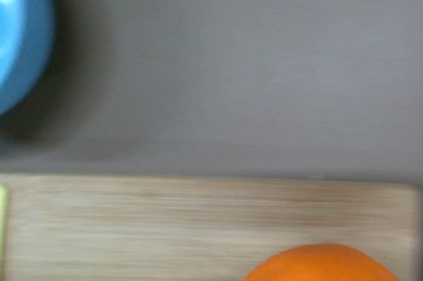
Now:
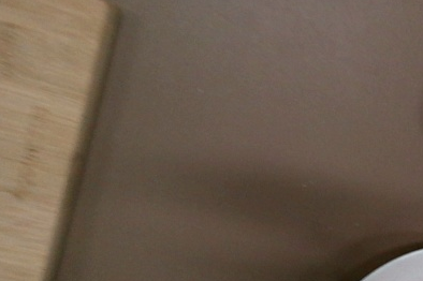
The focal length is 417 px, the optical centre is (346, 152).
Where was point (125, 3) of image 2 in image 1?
[417, 179]
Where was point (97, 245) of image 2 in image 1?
out of view
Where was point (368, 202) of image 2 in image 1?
out of view
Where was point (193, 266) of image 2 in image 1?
out of view
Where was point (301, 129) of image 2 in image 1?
out of view
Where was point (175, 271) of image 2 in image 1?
out of view
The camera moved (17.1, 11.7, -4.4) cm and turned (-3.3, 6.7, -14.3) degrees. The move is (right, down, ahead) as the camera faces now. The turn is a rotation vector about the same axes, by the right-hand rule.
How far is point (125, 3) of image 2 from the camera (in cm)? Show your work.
Match in image 1: (417, 179)
Lens distortion: small
Corrected for the turn = (417, 179) rotated by (3.3, -6.7, 14.3) degrees = (362, 165)
Disparity in x = 362 - 125 = 237 px
Pixels from centre = 362 - 346 = 16 px
Depth = (focal length · move right - pixels from centre · move ahead) / disparity = (417 · 17.1 - 16 · (-4.4)) / 237 = (7130.7 - (-70.4)) / 237 = 7201.1 / 237 = 30.4 cm
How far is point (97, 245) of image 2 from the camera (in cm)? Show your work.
Match in image 1: out of view, so can't triangulate
Depth by eye ≈ 31.9 cm
